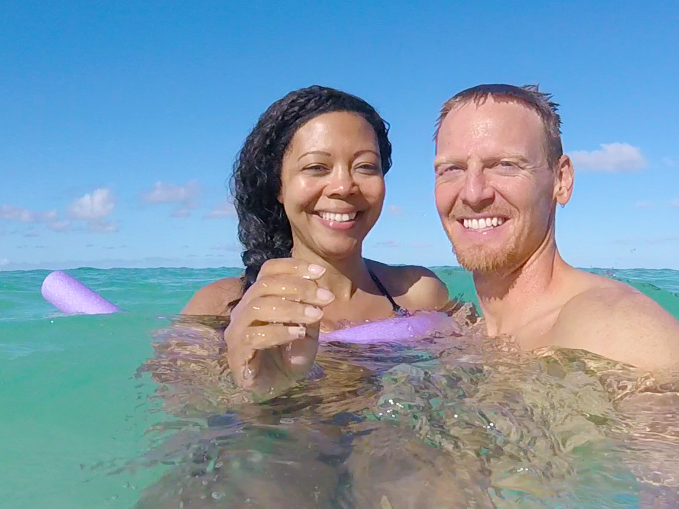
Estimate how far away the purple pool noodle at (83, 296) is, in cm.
104.8
